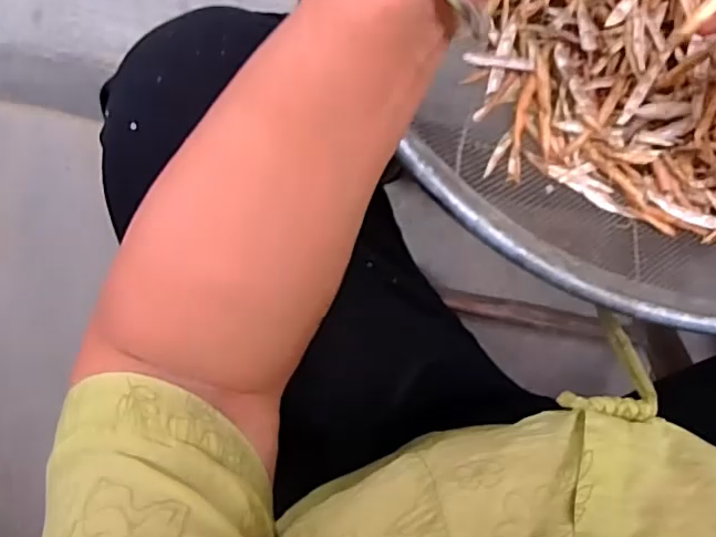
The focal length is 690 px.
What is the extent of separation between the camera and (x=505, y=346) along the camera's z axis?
2.718 ft

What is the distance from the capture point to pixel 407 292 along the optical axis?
384 mm

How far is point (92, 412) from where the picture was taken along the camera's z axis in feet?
0.812

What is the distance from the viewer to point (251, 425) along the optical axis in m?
0.290

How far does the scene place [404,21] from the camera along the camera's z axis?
0.205 m

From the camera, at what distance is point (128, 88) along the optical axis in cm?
29.7
